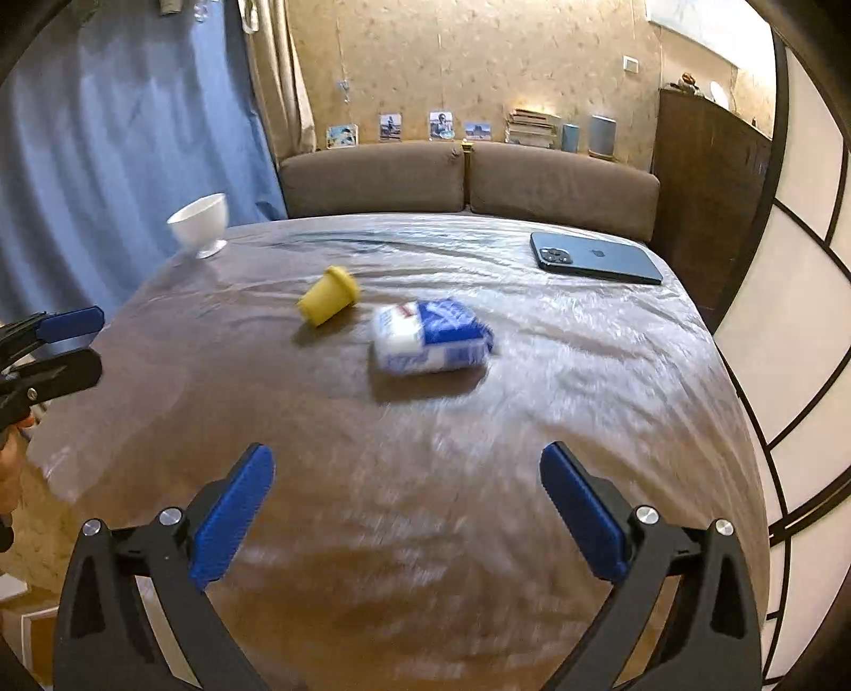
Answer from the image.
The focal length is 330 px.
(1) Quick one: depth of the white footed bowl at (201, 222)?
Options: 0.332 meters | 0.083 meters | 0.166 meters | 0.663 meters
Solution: 0.332 meters
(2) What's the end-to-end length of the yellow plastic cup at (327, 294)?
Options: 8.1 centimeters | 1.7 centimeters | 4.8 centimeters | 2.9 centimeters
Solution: 4.8 centimeters
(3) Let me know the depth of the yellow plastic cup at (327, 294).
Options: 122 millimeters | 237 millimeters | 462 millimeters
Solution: 237 millimeters
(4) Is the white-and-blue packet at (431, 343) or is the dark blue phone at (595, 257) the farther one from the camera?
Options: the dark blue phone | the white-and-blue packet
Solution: the dark blue phone
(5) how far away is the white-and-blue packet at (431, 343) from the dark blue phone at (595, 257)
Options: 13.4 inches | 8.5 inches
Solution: 8.5 inches
